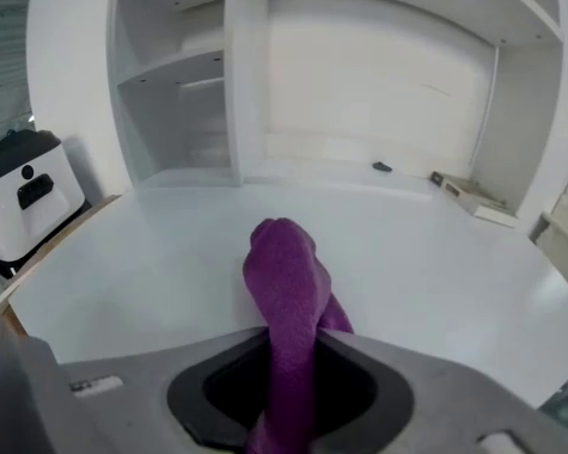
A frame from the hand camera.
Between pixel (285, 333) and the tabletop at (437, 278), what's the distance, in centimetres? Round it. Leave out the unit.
18

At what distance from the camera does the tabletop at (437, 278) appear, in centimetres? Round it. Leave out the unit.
16

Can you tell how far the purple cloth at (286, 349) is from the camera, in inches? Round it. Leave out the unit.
3

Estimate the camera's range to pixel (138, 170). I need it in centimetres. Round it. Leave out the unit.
36

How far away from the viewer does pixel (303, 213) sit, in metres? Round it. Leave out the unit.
0.27

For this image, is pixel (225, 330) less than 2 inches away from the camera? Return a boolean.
false

